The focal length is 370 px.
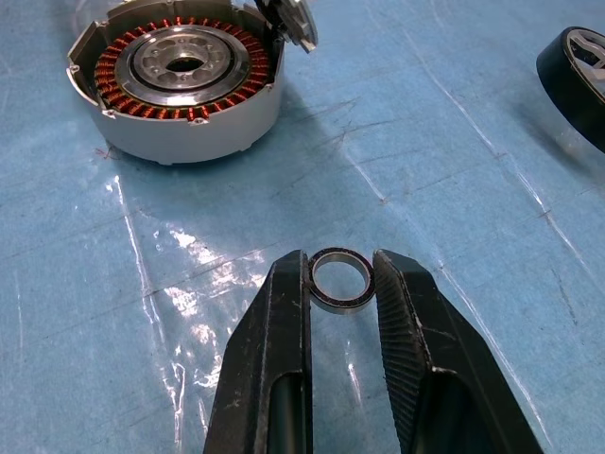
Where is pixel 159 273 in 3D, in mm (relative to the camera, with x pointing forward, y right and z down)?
(141, -52, 17)

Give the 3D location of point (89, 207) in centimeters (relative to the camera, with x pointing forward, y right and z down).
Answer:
(15.4, -8.6, -0.9)

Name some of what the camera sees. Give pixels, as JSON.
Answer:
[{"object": "small thin ring", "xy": [340, 278]}]

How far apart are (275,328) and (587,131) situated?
18.0cm

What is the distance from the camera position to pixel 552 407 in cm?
12.5

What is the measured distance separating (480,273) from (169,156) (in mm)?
135

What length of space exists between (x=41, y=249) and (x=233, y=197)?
0.252ft

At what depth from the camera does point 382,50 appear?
0.22m

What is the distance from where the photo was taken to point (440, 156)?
0.594ft

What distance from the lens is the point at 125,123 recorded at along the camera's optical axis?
0.464 ft

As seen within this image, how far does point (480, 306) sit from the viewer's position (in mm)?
142

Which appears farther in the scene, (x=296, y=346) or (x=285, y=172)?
(x=285, y=172)

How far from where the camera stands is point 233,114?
14.8cm

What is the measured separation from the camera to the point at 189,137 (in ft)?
0.48

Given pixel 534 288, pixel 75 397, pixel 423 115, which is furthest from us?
pixel 423 115

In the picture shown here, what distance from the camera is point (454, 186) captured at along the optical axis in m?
0.17

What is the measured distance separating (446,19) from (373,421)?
0.825 ft

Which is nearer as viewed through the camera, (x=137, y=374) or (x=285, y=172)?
(x=137, y=374)
